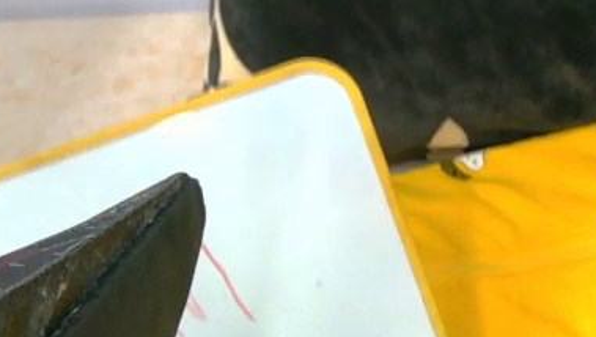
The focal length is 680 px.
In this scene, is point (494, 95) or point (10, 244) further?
point (494, 95)

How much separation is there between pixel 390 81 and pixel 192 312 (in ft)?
0.71

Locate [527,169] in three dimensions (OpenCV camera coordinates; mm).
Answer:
(173, 2, 496)

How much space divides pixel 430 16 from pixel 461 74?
0.153ft

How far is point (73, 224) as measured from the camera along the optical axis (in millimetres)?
334

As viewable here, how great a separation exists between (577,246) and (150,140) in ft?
0.93

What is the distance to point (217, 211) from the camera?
0.34m

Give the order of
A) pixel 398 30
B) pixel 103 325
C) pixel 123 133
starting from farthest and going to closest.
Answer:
1. pixel 398 30
2. pixel 123 133
3. pixel 103 325

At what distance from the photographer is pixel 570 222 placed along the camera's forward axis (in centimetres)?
45.3

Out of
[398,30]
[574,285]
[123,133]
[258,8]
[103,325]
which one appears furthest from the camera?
[258,8]

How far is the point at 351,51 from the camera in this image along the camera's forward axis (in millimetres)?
472

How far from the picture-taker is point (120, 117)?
725 mm

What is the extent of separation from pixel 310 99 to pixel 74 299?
0.23m

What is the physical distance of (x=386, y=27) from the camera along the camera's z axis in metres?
0.46

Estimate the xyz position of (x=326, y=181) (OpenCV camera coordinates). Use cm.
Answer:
(1.5, 0.6, 33.2)

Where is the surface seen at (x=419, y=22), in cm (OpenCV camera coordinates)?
(8.2, -9.9, 45.1)

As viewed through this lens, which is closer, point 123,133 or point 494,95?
point 123,133

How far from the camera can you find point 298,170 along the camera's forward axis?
331 millimetres

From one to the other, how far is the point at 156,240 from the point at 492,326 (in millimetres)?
337

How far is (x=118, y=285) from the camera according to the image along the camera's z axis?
0.11 metres

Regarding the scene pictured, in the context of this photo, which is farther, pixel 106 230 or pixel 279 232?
pixel 279 232

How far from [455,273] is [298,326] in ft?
0.45

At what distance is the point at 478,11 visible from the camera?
0.43 metres
